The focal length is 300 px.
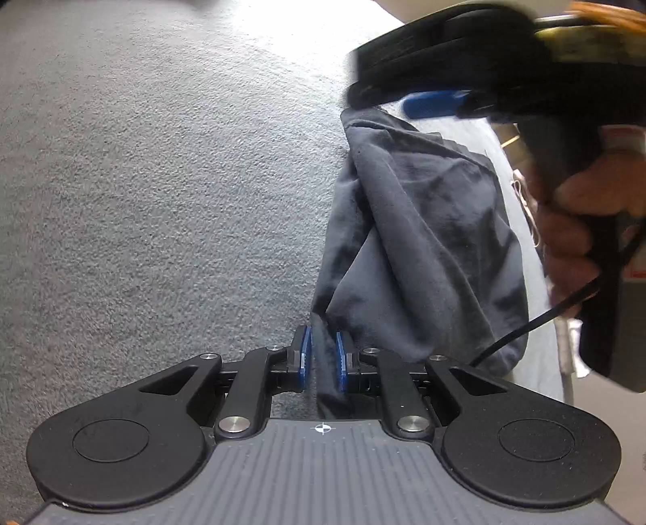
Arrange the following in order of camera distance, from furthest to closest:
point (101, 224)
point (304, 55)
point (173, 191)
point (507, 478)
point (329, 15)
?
point (329, 15) → point (304, 55) → point (173, 191) → point (101, 224) → point (507, 478)

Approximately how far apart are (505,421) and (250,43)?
0.264m

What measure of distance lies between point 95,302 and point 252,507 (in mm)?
87

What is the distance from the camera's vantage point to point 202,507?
38 mm

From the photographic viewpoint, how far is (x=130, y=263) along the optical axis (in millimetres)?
96

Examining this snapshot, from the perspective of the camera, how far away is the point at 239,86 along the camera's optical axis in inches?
6.21

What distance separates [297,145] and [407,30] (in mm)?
99

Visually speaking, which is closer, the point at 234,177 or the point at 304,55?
the point at 234,177

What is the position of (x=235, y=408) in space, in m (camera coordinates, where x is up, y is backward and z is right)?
(-0.034, -0.068, -0.022)

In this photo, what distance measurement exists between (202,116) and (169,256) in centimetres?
8.0

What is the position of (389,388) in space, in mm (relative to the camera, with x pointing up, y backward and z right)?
(-32, -78, 18)

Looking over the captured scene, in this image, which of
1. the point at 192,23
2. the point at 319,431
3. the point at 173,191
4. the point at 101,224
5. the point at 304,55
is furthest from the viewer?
the point at 304,55

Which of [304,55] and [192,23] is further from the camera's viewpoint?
[304,55]

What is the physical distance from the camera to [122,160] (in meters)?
0.103

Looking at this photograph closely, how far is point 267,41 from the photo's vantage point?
194mm

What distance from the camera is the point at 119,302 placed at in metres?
0.090

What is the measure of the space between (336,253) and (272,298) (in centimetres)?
4.5

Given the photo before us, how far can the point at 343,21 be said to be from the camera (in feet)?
1.072

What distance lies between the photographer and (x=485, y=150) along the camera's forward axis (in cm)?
49.5

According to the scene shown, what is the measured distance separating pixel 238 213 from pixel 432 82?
0.099m

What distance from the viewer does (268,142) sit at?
156 millimetres

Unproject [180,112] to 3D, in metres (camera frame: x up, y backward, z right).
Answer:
(0.080, -0.128, -0.073)

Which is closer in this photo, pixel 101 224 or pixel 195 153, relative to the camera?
pixel 101 224
